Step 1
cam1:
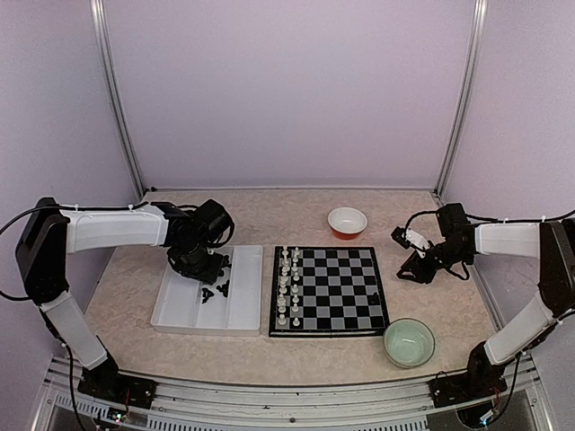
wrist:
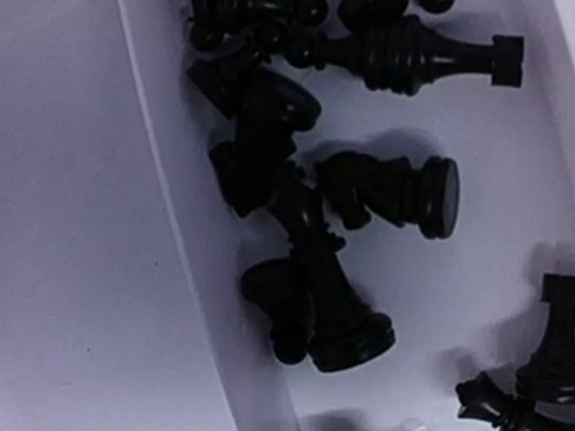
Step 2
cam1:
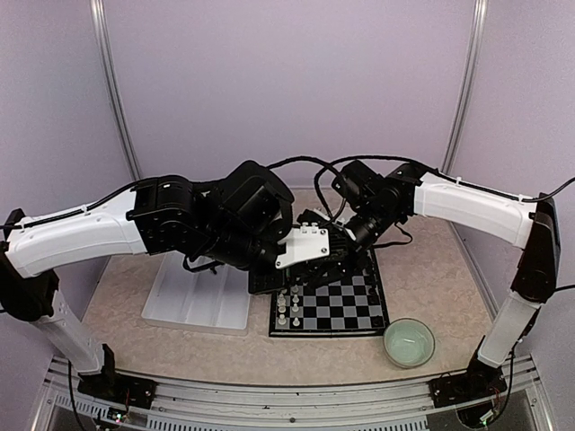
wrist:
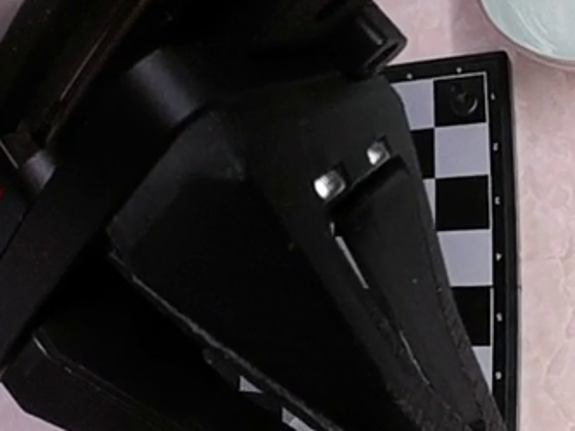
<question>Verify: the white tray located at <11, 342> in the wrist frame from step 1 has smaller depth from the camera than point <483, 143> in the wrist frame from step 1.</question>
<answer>no</answer>
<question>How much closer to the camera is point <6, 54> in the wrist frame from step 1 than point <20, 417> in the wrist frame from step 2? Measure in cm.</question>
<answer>34.5 cm</answer>
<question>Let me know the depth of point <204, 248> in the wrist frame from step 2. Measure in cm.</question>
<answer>about 6.8 cm</answer>
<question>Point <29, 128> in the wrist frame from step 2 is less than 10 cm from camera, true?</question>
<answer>yes</answer>
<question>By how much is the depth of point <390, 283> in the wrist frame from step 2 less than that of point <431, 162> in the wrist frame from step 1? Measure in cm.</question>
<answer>3.7 cm</answer>
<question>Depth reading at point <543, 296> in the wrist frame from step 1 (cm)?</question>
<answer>about 12.7 cm</answer>
